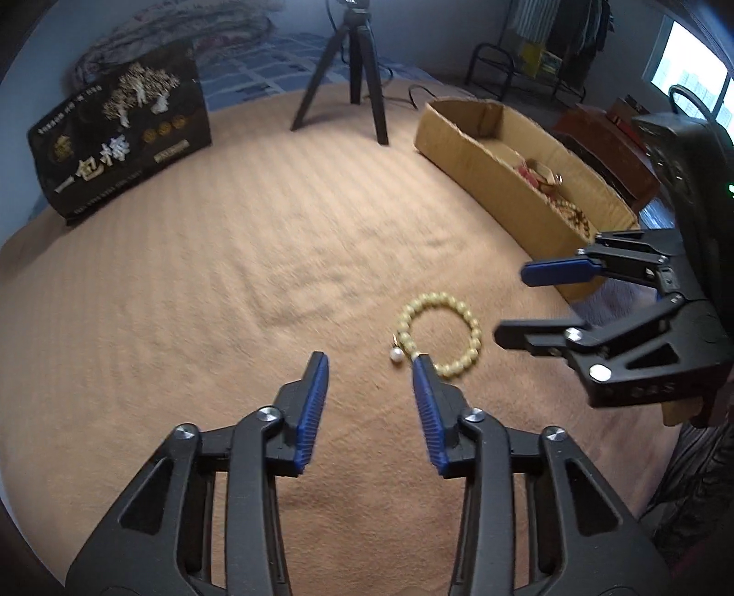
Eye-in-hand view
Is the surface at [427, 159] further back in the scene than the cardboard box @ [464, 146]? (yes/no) yes
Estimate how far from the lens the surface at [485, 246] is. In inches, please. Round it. ~9 in
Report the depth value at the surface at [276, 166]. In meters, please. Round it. ~0.27 m
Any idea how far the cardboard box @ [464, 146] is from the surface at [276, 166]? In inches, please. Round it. ~8 in
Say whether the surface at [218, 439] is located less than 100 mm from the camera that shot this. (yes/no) yes
